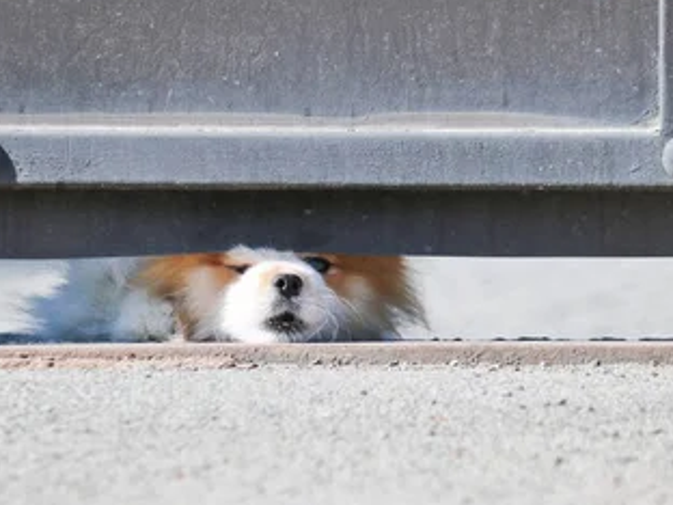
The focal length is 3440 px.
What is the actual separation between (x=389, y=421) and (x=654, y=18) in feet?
6.84

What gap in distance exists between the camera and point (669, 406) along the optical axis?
503cm

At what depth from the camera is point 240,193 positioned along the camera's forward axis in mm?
6786

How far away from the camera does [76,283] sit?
29.5 ft

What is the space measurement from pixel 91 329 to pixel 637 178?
9.02ft

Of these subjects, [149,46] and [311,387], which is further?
[149,46]

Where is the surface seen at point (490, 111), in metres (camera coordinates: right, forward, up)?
(0.30, 6.65, 0.27)

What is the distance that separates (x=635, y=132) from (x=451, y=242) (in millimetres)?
447

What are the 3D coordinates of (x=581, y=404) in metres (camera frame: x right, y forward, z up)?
(0.36, 5.07, -0.22)

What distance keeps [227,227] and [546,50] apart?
718mm

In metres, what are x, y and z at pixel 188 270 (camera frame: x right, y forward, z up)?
(-0.36, 8.37, -0.04)

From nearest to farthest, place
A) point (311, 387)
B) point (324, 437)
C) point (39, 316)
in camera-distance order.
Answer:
point (324, 437) → point (311, 387) → point (39, 316)

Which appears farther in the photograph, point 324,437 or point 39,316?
point 39,316

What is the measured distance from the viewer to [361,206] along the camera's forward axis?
6.68m

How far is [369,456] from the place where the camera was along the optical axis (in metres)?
4.21

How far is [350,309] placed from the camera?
8757 mm

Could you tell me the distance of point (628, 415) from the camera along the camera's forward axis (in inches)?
191

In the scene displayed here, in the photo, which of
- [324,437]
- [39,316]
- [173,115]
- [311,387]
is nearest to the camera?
[324,437]

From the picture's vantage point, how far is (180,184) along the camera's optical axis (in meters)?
6.48

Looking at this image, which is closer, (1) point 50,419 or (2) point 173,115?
(1) point 50,419

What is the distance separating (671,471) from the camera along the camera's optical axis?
13.1 ft

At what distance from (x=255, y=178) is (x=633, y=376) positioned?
3.21ft

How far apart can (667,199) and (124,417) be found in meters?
2.07
